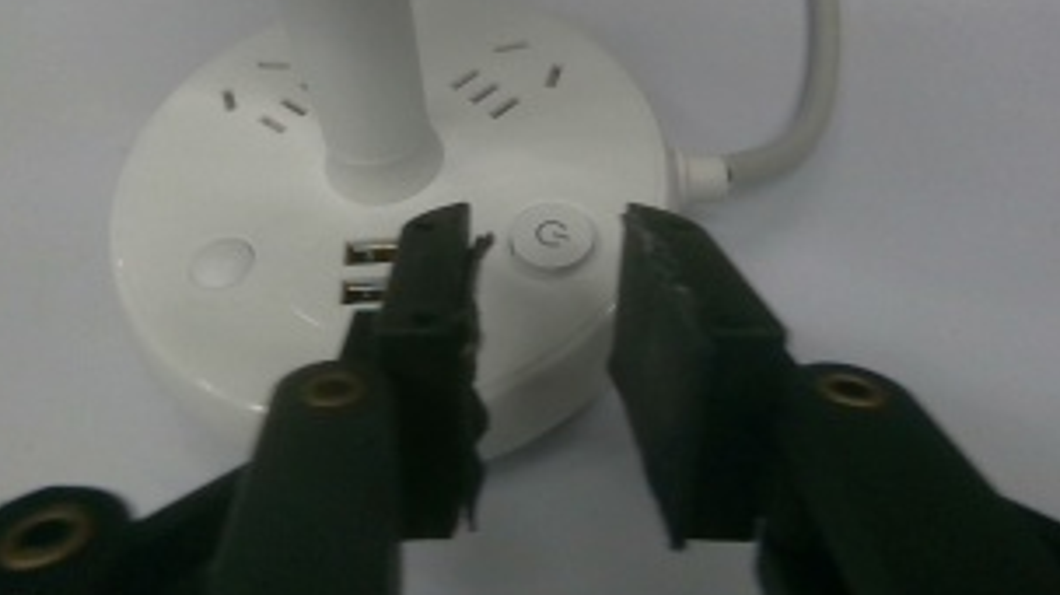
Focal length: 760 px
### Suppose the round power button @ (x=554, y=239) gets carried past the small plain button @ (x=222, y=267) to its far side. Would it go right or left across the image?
Left.

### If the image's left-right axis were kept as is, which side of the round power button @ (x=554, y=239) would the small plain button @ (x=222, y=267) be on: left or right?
Left.

